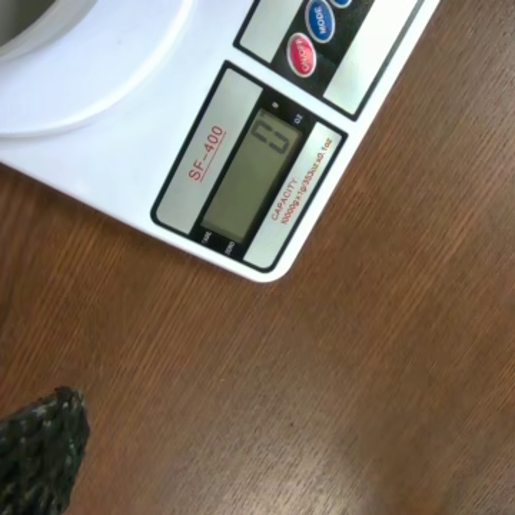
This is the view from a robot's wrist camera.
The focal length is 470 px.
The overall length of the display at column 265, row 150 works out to 5.2 centimetres.
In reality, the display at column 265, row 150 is 1.9 centimetres wide.
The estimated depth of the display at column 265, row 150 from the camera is 18.6 centimetres.
